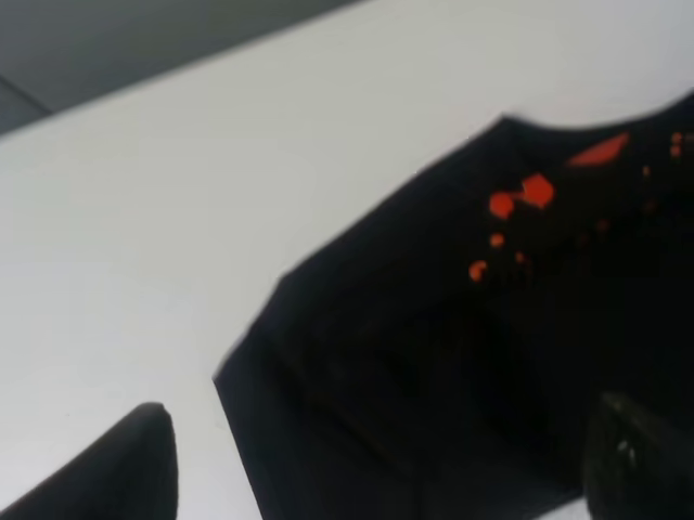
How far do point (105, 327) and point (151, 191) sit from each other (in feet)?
0.229

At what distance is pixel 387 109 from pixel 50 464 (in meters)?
0.229

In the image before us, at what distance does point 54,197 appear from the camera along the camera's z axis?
33.2cm

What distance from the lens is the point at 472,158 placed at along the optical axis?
315 millimetres

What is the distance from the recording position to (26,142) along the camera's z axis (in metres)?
0.340

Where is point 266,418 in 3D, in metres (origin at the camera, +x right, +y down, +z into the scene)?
(-0.036, 0.073, 0.296)

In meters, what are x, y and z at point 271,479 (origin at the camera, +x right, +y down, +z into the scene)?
(-0.033, 0.098, 0.293)

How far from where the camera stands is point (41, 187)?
33.3 centimetres

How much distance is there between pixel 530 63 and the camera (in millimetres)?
324

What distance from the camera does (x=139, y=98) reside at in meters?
0.340

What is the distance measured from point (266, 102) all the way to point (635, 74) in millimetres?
179

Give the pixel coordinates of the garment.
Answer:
(455, 347)

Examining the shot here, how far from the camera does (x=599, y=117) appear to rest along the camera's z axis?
0.315 metres

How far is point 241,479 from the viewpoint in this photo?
11.66 inches
